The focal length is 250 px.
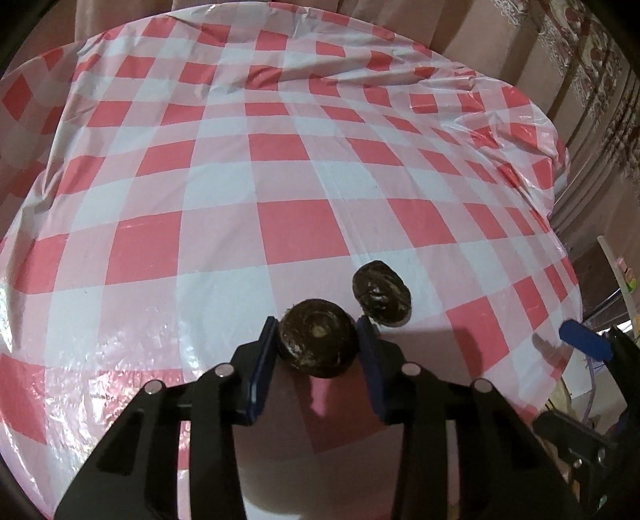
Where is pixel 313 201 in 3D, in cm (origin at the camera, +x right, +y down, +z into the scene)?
(-0.4, -4.8, 18.8)

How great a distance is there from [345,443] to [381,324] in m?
0.073

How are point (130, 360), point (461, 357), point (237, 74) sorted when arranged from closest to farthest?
point (130, 360)
point (461, 357)
point (237, 74)

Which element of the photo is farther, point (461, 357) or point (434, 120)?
point (434, 120)

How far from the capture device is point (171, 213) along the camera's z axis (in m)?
0.154

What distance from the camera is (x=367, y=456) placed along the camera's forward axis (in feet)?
0.318

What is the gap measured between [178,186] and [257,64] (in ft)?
0.982

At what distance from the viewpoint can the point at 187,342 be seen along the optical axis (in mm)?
112

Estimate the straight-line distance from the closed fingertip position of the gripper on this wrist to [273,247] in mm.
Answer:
59

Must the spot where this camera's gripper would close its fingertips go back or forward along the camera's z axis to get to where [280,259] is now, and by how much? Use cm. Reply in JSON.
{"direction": "forward", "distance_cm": 2.2}

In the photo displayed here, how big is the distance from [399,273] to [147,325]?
16.4cm

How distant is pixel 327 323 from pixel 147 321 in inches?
3.93

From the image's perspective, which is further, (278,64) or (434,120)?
(434,120)

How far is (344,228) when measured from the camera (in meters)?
0.178

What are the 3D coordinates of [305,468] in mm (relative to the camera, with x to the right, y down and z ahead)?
(-7, 100, 89)

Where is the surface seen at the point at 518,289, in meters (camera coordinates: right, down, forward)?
(0.204, 0.027, 0.190)

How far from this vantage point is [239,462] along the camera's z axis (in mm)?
85

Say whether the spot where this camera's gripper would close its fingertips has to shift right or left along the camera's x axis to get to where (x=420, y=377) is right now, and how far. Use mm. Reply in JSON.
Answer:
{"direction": "right", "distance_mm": 34}

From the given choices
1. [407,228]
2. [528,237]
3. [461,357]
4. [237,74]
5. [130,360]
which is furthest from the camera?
[237,74]

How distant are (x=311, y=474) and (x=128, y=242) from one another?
0.180 metres

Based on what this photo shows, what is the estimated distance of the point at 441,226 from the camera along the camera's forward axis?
209 millimetres

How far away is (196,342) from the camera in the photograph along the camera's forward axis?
0.113 meters

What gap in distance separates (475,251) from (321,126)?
0.225m

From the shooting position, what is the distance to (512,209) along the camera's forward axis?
0.939 ft

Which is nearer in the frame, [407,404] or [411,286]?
[407,404]

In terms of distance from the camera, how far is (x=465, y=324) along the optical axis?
0.154 metres

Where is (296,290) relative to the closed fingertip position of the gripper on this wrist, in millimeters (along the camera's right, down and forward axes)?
(-13, -19, 13)
